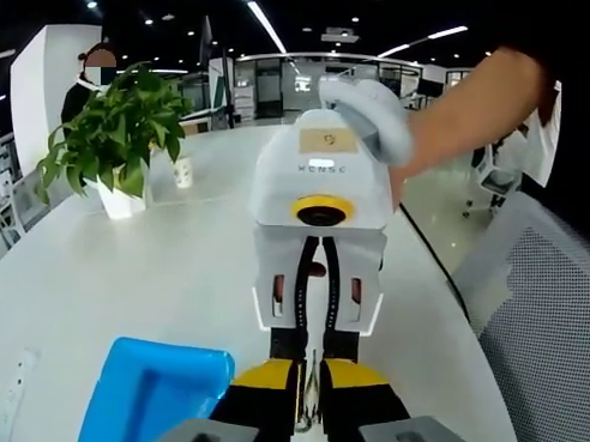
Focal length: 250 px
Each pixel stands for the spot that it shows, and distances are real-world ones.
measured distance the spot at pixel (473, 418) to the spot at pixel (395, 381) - 0.091 metres
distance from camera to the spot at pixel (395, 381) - 0.184 metres
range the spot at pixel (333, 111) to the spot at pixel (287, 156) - 0.036 metres
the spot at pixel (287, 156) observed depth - 0.104 metres
